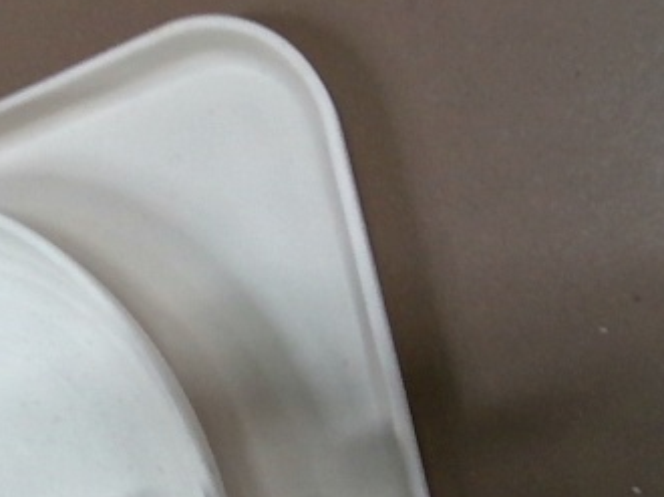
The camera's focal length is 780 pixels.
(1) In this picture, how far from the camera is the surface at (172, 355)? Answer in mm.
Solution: 182 millimeters.
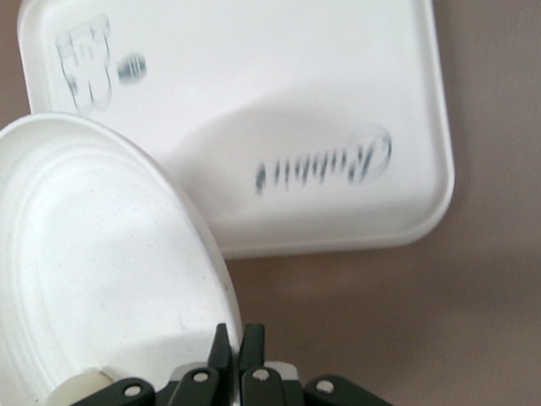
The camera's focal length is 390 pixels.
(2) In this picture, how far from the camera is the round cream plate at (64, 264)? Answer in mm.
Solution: 198 millimeters.
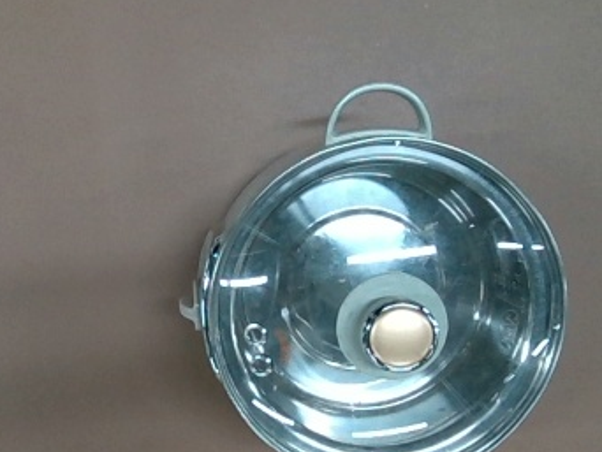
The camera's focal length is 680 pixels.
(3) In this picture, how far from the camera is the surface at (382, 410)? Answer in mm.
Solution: 549 millimeters.
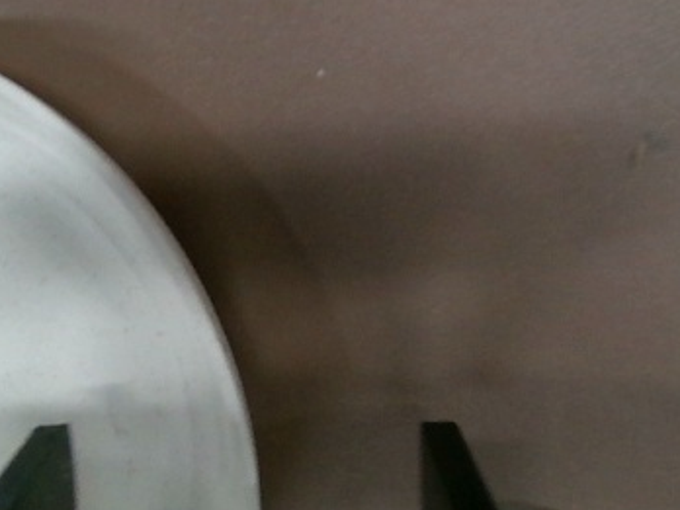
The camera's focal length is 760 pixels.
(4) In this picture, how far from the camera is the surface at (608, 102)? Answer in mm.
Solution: 141 millimeters.
